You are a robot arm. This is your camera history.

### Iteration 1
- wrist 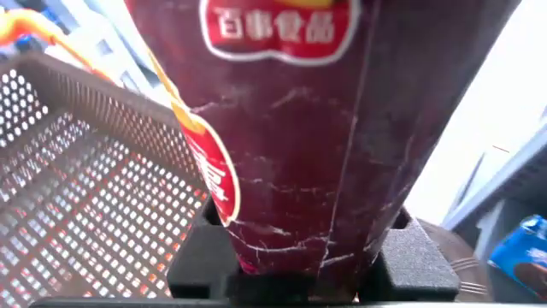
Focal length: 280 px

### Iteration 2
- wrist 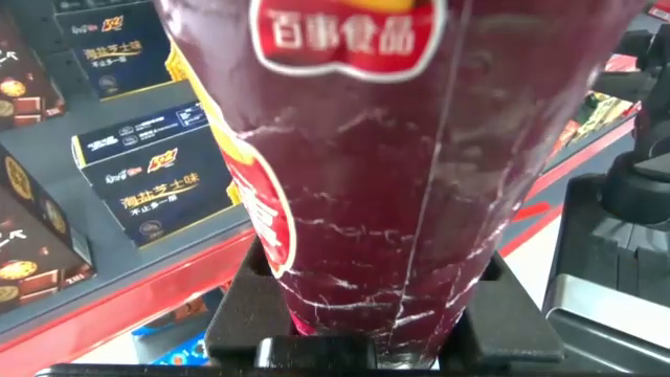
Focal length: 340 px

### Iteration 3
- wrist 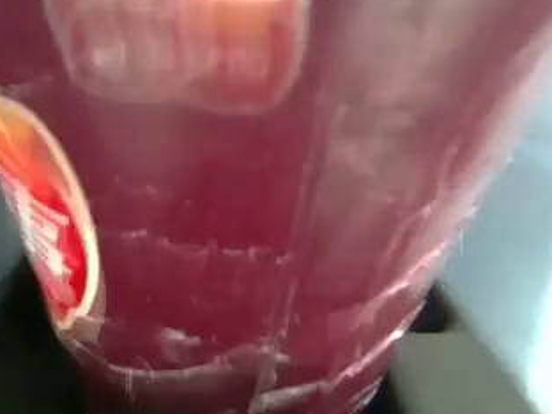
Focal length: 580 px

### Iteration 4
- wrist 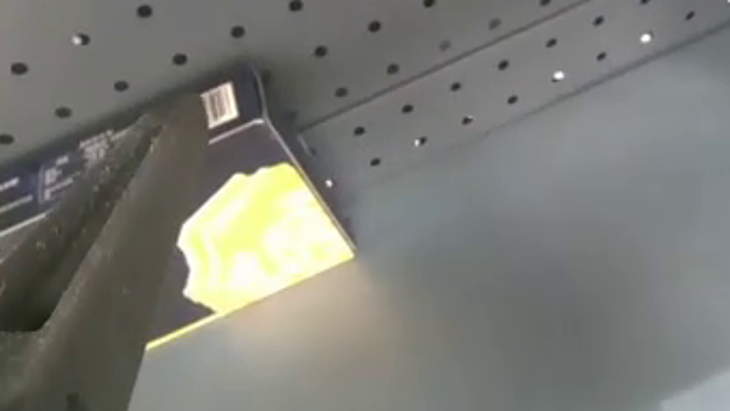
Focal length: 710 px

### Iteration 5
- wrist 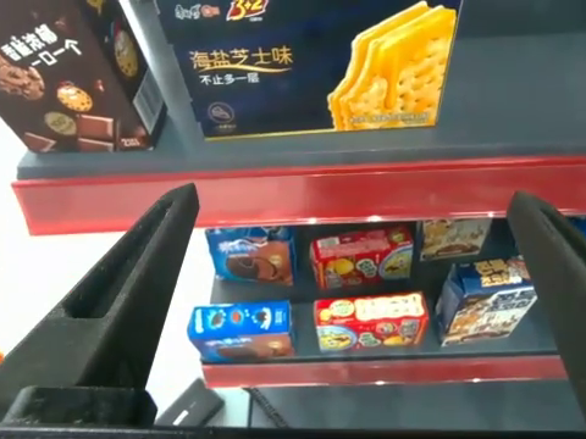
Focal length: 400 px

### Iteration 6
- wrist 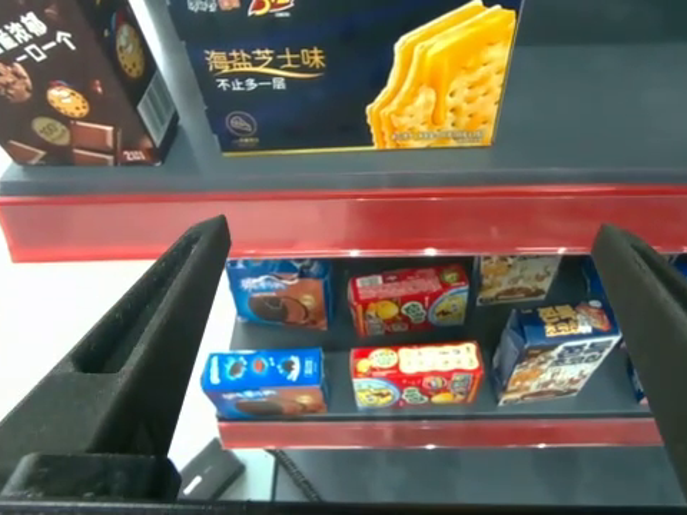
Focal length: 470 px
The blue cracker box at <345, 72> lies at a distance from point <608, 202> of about sixteen centimetres.
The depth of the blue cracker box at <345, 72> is twenty-three centimetres.
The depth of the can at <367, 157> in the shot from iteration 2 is four centimetres.
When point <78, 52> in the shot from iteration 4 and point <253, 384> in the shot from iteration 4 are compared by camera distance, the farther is point <253, 384> in the shot from iteration 4.
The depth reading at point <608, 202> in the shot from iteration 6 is twenty-five centimetres.
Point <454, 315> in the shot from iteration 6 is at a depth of sixty centimetres.
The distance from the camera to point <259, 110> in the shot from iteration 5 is twenty-five centimetres.
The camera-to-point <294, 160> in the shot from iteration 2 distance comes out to four centimetres.
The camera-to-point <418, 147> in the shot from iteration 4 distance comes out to thirty-six centimetres.
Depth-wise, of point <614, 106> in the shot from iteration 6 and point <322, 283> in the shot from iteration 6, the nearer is point <614, 106> in the shot from iteration 6.
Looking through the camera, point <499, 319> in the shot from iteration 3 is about twenty-seven centimetres away.
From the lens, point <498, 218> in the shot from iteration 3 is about thirty-one centimetres away.
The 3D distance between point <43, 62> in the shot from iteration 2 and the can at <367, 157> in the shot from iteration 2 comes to fifty-one centimetres.
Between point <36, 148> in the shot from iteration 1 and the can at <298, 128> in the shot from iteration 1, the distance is forty-two centimetres.
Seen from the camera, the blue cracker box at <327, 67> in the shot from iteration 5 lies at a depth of twenty-three centimetres.
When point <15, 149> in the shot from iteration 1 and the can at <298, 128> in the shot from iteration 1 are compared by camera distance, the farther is point <15, 149> in the shot from iteration 1.
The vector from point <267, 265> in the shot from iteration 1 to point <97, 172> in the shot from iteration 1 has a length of thirty-three centimetres.
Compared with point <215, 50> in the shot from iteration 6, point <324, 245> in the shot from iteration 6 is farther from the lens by five centimetres.
